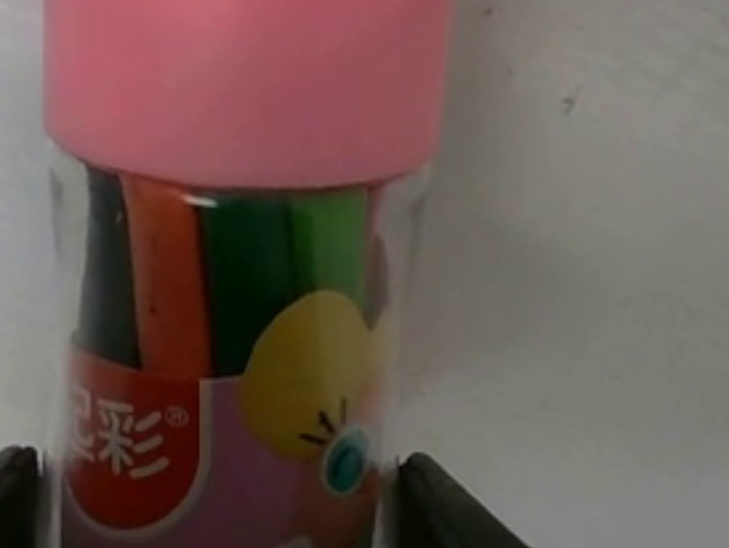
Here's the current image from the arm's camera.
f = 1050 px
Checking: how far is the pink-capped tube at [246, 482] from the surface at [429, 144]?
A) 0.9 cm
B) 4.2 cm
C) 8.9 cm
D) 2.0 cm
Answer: B
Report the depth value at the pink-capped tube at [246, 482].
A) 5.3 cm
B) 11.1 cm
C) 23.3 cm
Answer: B
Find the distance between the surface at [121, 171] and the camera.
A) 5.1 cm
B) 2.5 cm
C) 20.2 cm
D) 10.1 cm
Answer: D
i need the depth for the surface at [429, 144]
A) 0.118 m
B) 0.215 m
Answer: A
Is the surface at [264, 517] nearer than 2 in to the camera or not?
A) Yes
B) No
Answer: B
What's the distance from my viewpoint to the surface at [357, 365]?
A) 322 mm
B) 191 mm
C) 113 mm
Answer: C
